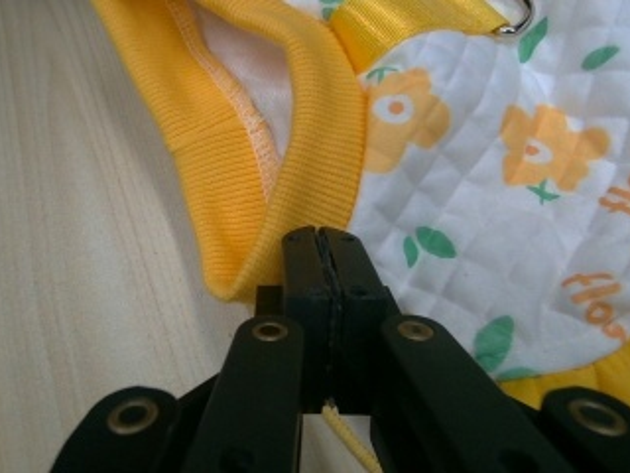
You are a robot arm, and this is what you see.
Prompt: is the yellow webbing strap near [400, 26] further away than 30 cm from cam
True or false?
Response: false

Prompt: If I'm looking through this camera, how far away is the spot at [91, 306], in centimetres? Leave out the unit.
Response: 12.7

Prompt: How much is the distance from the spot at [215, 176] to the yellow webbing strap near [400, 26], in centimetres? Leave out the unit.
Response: 7.9

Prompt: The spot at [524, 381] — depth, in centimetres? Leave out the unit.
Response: 9.8

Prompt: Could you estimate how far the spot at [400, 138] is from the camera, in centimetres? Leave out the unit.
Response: 10.8

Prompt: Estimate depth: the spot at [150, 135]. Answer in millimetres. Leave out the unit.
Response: 148

